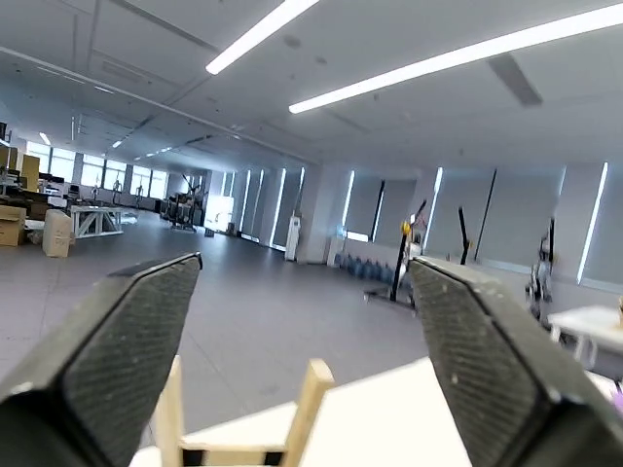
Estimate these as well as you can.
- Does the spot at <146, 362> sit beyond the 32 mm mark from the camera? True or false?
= True
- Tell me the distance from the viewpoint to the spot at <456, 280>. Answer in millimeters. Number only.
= 70
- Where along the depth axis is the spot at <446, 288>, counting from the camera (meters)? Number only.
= 0.074
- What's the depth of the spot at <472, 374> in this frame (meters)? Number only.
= 0.064
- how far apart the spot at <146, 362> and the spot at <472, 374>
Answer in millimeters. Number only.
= 73
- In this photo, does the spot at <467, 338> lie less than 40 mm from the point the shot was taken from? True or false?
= False
